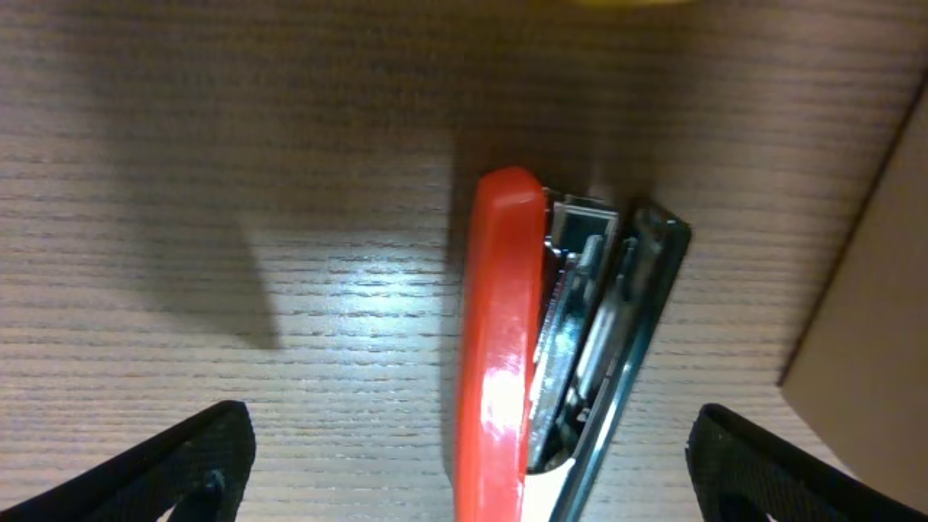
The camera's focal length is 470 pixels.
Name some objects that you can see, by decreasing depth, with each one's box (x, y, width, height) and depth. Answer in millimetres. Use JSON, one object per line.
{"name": "brown cardboard box", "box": [782, 94, 146, 418], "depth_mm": 108}
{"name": "red and black stapler", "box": [454, 167, 236, 355], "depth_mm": 95}

